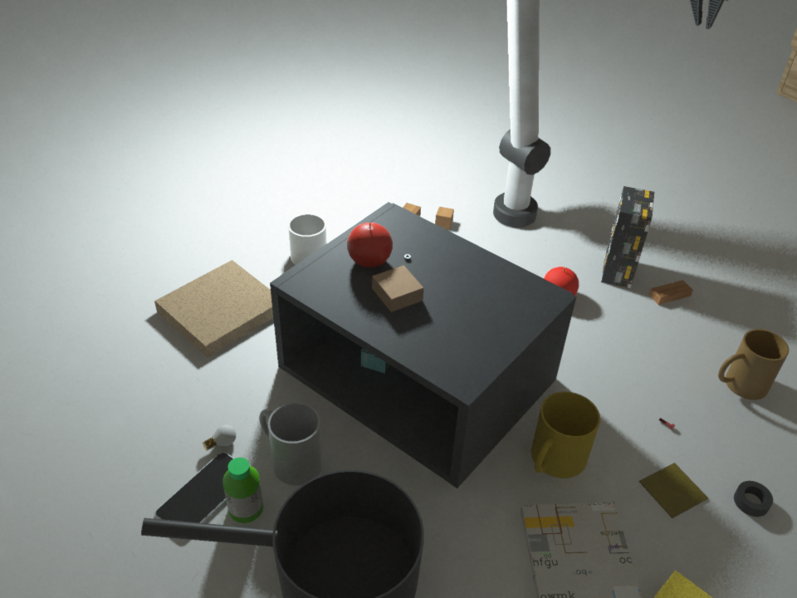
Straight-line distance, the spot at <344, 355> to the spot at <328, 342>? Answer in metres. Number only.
0.04
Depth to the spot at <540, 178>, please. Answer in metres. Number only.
1.89
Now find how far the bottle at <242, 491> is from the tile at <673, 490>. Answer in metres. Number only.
0.67
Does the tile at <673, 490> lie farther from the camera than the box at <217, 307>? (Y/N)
N
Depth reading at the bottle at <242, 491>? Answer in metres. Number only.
1.14
